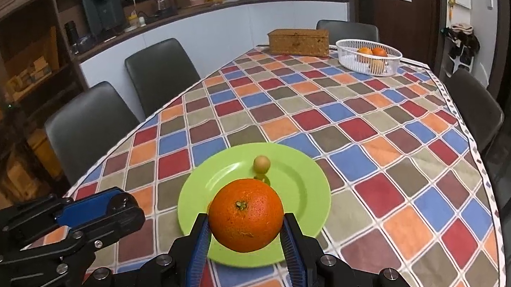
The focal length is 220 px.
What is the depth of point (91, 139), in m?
0.718
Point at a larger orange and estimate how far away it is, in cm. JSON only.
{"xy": [247, 210], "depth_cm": 10.2}
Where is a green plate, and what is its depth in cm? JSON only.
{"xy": [298, 180], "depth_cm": 32.4}
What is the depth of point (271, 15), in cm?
163.0
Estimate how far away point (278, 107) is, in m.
0.513
